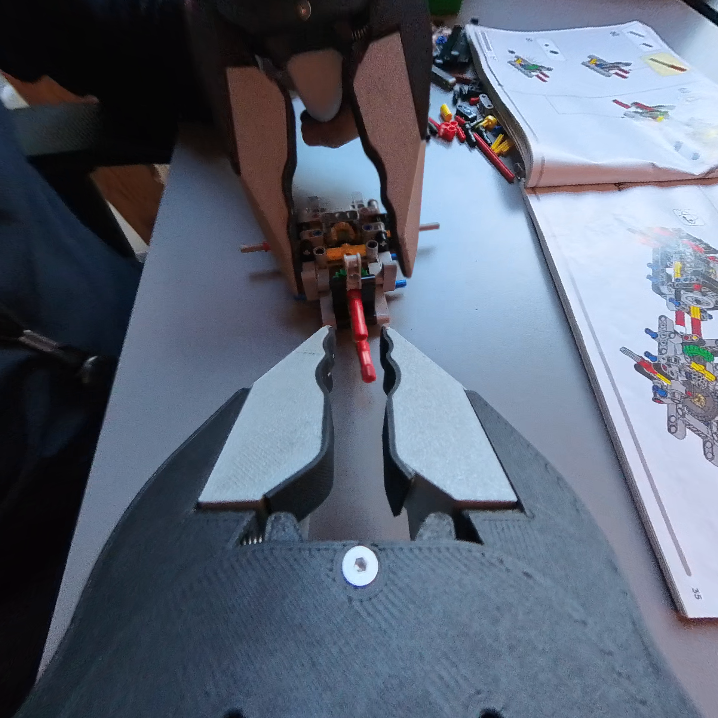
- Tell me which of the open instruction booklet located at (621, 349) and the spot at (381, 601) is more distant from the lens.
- The open instruction booklet located at (621, 349), it's more distant.
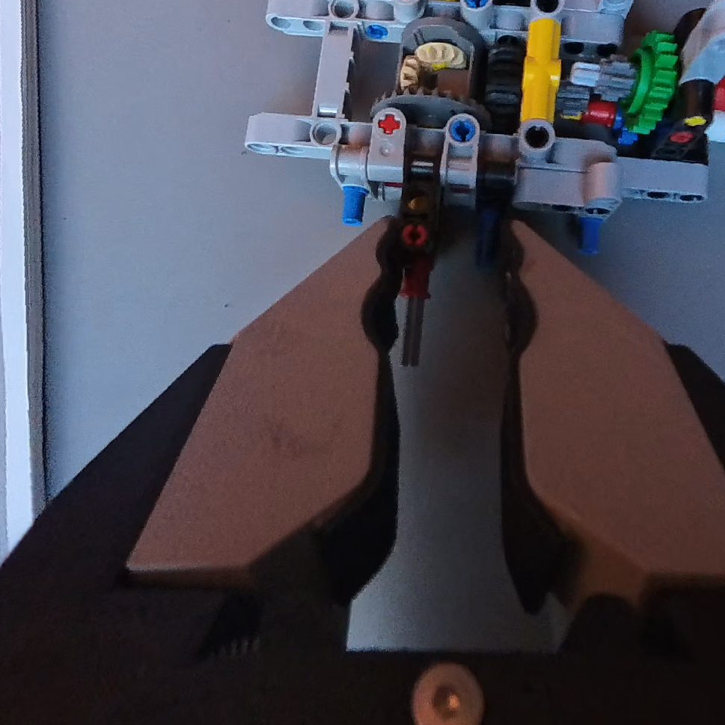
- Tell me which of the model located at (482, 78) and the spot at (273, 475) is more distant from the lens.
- The model located at (482, 78), it's more distant.
